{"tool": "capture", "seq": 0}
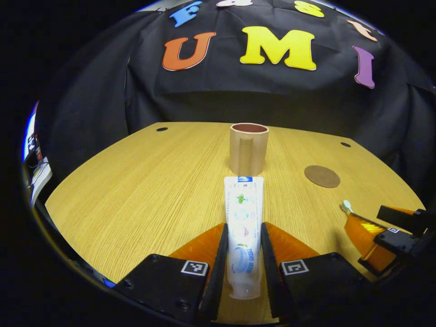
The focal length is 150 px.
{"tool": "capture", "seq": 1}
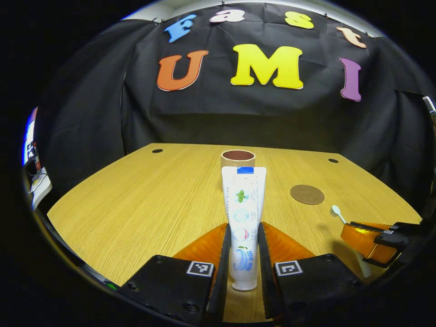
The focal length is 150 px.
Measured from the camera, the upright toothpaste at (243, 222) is 0.12 meters away.
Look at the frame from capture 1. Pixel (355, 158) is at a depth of 0.54 meters.
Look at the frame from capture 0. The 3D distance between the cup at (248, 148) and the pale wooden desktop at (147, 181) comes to 0.20 meters.
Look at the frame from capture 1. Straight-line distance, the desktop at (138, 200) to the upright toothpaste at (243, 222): 0.26 meters.
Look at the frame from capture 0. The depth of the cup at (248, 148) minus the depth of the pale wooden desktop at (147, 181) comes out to -0.05 meters.
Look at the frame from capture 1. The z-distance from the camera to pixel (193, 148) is 0.64 meters.
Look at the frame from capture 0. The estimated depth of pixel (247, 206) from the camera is 0.13 meters.
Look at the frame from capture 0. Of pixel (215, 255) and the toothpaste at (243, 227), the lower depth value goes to pixel (215, 255).
